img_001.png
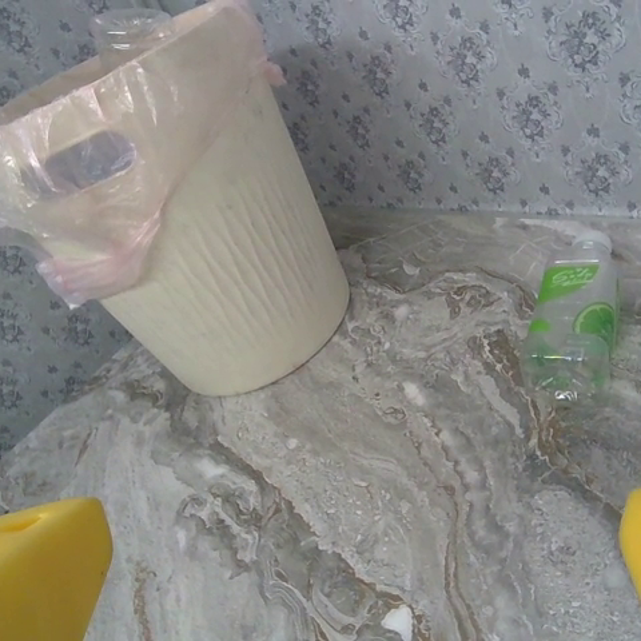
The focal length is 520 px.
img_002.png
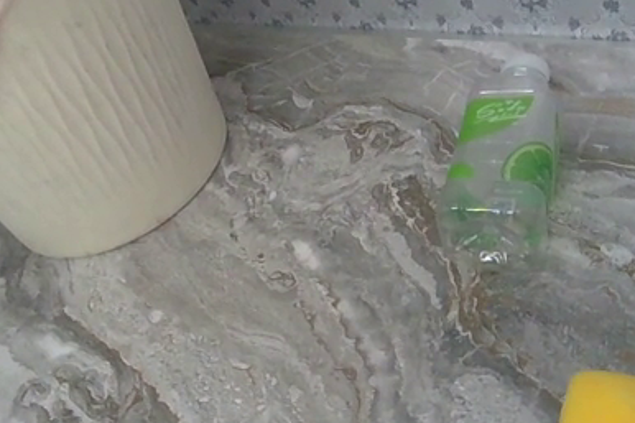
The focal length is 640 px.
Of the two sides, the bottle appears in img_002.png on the right.
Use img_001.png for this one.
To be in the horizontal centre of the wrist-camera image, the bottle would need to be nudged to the left.
